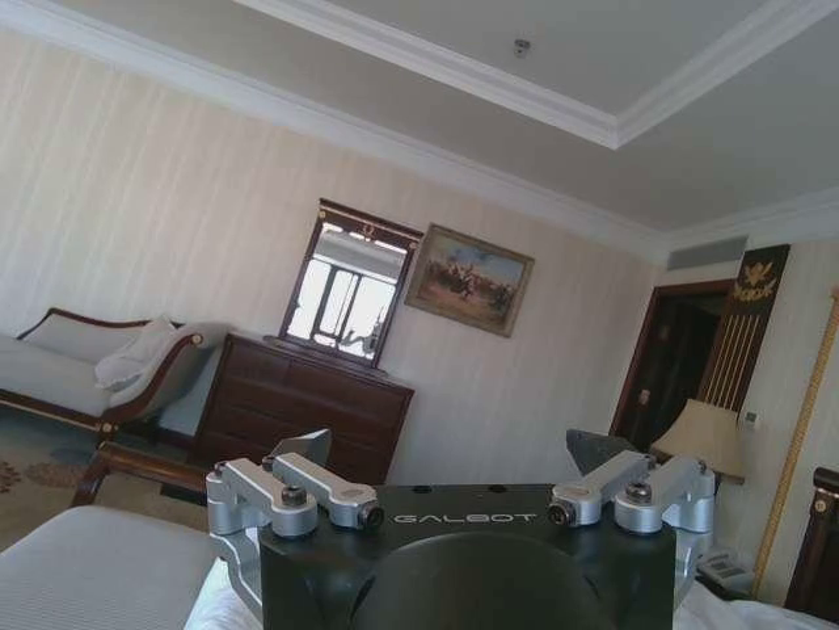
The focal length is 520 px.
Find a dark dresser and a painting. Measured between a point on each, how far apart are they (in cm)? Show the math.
Dark dresser: at (303, 407), depth ≈ 309.9 cm
Painting: at (468, 278), depth ≈ 370.9 cm
Difference across the image ≈ 132.8 cm
Depth difference = 370.9 − 309.9 = 61.0 cm
Distance = √(difference across the image² + depth difference²) = √(132.8² + 61.0²) = 146.1 cm
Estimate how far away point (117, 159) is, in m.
3.402
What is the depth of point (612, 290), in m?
3.869
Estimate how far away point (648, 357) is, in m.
3.756
